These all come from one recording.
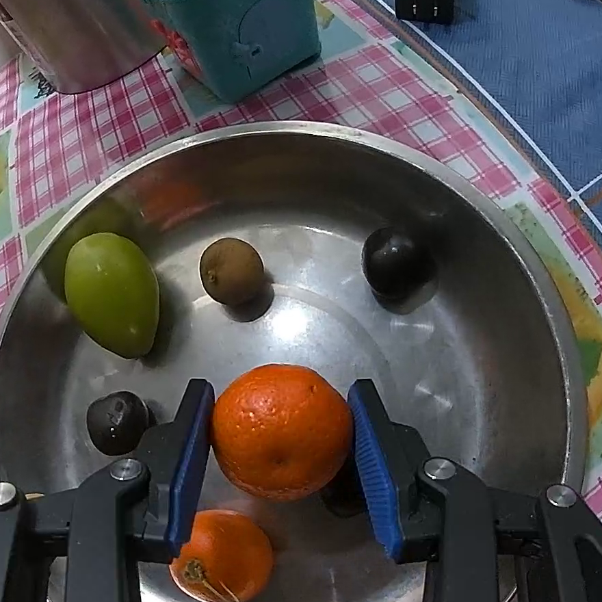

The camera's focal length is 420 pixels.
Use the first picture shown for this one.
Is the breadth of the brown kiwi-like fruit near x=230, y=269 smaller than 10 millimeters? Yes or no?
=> no
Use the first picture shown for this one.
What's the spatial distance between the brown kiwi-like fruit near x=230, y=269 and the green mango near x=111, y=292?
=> 47 millimeters
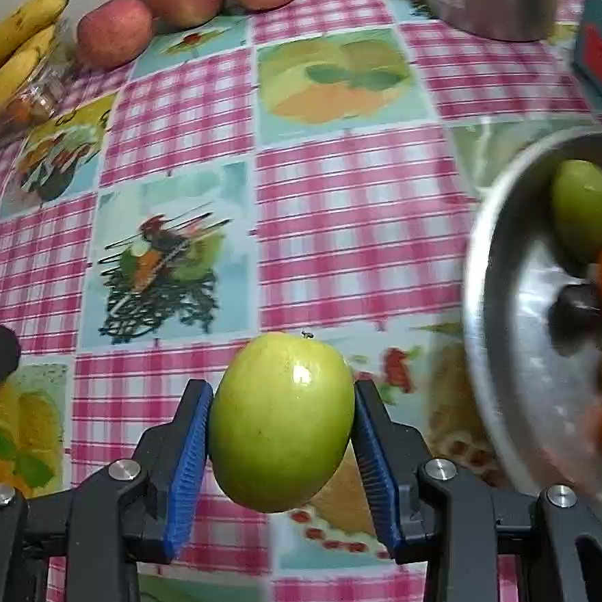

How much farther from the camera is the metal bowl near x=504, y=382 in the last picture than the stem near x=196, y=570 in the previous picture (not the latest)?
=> 53 millimeters
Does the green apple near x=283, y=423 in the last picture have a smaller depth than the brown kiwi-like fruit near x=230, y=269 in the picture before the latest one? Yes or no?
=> yes
